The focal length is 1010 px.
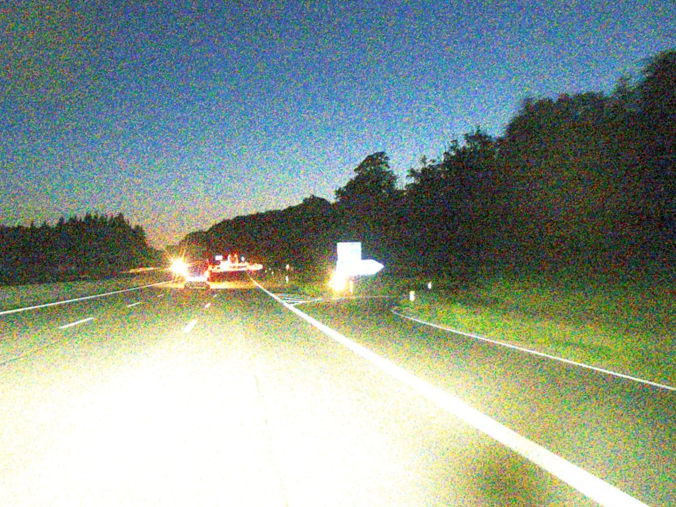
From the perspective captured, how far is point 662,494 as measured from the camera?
24.3 feet

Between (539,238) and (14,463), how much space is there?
37520 millimetres

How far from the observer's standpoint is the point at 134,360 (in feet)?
57.8

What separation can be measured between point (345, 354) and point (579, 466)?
11465 mm

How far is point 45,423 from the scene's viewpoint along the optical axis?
33.1ft

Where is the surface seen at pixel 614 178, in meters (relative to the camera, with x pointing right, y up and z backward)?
(9.84, 2.56, -37.26)

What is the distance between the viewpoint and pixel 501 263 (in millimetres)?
49019

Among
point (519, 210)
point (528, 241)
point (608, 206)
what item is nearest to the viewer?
point (608, 206)

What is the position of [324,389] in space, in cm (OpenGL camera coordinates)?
(-19, -175, -1361)

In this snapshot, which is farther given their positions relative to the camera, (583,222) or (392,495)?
(583,222)

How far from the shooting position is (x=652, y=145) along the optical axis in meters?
31.5

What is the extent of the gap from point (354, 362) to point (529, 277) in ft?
87.1

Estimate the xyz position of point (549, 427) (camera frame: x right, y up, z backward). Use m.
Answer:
(2.14, -1.69, -10.52)

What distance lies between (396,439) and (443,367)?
25.9 ft

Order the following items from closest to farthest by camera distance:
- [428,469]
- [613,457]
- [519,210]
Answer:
[428,469]
[613,457]
[519,210]

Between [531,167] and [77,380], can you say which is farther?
[531,167]

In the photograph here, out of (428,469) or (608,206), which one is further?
(608,206)

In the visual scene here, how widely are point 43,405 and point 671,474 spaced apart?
6.85 metres

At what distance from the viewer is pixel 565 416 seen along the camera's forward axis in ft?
37.5

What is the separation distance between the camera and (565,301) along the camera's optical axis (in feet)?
114

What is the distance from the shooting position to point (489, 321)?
28138 millimetres

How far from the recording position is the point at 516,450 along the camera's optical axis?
917 cm

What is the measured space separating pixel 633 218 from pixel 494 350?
13832mm
